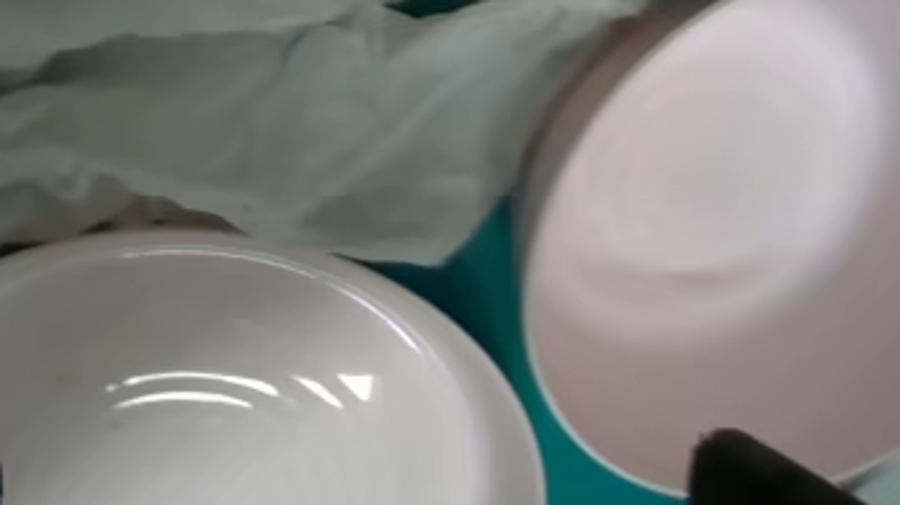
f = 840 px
(1) Compute the distance along the gripper's forward axis from the finger tips to the plate at (256, 423). In millimeters, please. A rough figure will do. Leave out the unit.
Solution: 93
(2) Checking alignment with the plate at (256, 423): does the arm go left or right?
Solution: left
